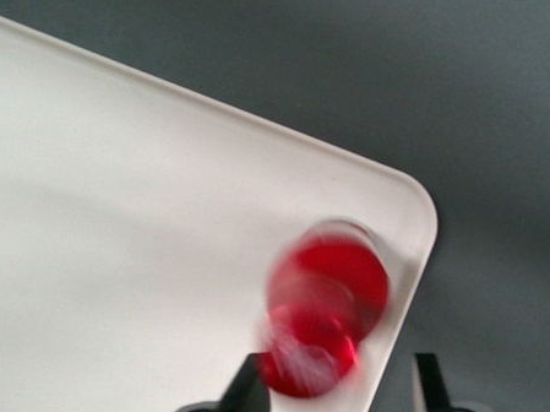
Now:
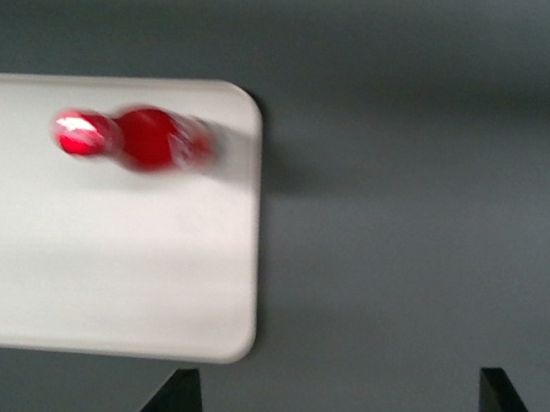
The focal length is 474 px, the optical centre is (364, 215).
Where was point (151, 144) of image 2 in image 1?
[364, 307]
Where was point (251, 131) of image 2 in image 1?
[419, 252]
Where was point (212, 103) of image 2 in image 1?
[378, 195]
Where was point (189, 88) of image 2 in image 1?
[352, 163]
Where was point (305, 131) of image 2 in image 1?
[492, 276]
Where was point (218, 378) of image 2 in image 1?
out of view
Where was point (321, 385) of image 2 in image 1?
out of view
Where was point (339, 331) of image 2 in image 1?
out of view
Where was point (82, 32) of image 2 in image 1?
[225, 30]
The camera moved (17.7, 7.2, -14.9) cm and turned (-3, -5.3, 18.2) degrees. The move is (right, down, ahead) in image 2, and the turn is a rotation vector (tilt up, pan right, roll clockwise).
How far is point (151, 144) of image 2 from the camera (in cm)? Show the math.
In image 1: (364, 307)
Lens distortion: small
With the camera's turn undone = (364, 307) rotated by (3, 5.3, -18.2) degrees = (432, 271)
Parallax in x = 432 - 151 = 281 px
Pixels from centre = 432 - 364 = 68 px
Depth = (focal length × move right - pixels from centre × move ahead) / parallax = (474 × 17.7 - 68 × (-14.9)) / 281 = (8389.8 - (-1013.2)) / 281 = 9403 / 281 = 33.5 cm
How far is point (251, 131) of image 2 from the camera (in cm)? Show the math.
In image 1: (419, 252)
Lens distortion: small
With the camera's turn undone = (419, 252) rotated by (3, 5.3, -18.2) degrees = (468, 202)
Parallax in x = 468 - 251 = 217 px
Pixels from centre = 468 - 364 = 104 px
Depth = (focal length × move right - pixels from centre × move ahead) / parallax = (474 × 17.7 - 104 × (-14.9)) / 217 = (8389.8 - (-1549.6)) / 217 = 9939.4 / 217 = 45.8 cm
